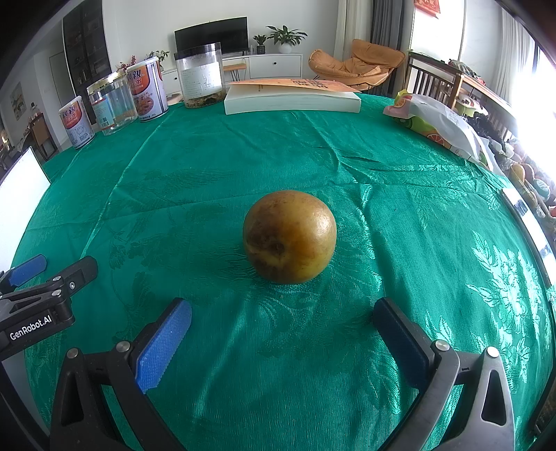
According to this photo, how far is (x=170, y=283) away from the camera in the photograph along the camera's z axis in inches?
4.71

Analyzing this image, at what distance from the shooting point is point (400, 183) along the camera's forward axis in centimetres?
17.6

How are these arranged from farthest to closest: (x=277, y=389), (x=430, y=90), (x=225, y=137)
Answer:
(x=430, y=90) → (x=225, y=137) → (x=277, y=389)

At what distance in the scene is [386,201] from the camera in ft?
0.528

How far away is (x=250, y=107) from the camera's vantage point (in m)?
0.267

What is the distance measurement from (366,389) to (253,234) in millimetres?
99

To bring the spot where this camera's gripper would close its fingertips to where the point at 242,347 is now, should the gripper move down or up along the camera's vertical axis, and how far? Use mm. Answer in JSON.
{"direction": "down", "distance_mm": 20}

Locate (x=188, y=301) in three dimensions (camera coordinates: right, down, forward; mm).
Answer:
(-54, 37, 113)

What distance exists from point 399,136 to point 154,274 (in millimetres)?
319

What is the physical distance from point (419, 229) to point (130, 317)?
21.6 centimetres

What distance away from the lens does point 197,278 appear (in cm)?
12.2

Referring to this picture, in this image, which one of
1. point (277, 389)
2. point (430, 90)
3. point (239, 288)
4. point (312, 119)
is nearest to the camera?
point (277, 389)

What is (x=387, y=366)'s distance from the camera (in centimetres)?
9.0

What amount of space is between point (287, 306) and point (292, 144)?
0.167 m

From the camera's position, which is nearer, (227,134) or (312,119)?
(227,134)

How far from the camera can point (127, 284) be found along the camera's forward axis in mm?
118

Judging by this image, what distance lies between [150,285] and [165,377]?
60mm

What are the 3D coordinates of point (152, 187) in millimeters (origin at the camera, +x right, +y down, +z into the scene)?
(-125, -49, 176)

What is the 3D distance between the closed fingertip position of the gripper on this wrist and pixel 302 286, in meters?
0.017

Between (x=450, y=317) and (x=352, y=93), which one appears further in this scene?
(x=352, y=93)

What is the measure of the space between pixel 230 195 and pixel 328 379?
0.472 ft

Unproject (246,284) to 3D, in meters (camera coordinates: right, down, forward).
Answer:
(-0.020, 0.026, 0.121)

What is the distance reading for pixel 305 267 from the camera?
0.097 meters

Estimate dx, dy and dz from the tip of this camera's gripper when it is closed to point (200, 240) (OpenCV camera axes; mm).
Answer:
(-56, -35, 10)

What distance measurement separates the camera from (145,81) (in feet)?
0.782

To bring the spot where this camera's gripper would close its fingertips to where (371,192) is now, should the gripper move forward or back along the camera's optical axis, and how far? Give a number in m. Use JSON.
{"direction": "forward", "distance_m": 0.038}

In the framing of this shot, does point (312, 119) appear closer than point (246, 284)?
No
